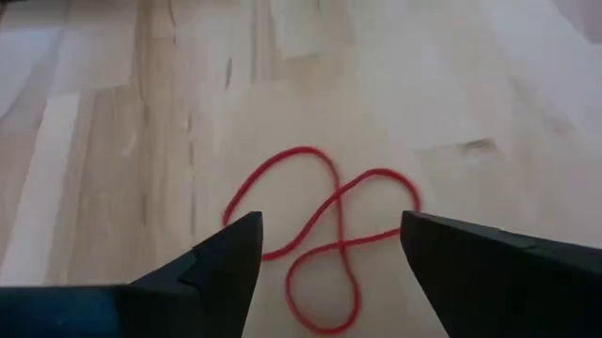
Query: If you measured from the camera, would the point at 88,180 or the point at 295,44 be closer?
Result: The point at 88,180.
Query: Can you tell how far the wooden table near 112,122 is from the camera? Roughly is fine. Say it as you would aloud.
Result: Sixteen centimetres.
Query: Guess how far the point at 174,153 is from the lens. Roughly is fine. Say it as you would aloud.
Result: Fifteen centimetres.
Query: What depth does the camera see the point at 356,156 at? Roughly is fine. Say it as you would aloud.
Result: Fourteen centimetres.
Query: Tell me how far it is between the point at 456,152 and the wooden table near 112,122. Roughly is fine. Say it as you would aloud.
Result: Seventeen centimetres.
